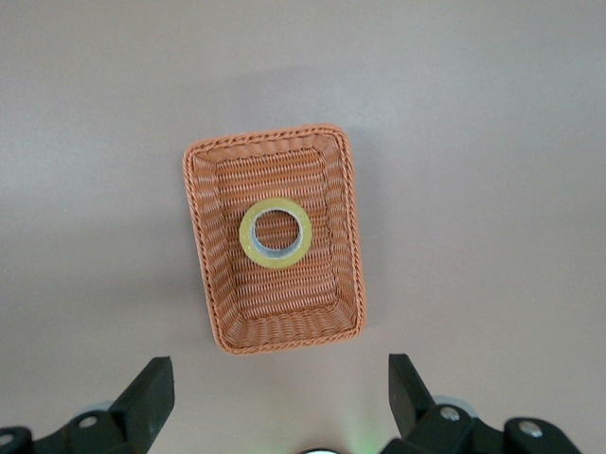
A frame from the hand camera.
In this image, the depth of the tape is roughly 57.8 centimetres.
The horizontal offset in the image from the tool tip to the tape is 5.1 centimetres to the left.
